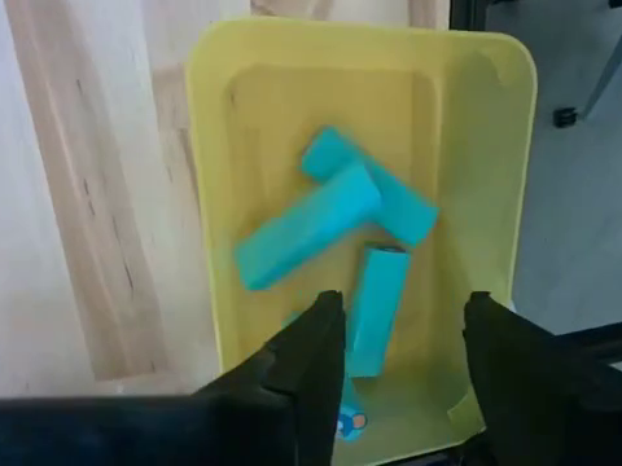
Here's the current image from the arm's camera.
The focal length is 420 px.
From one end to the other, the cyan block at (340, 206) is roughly 3.0 inches.
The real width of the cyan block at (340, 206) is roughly 0.9 inches.
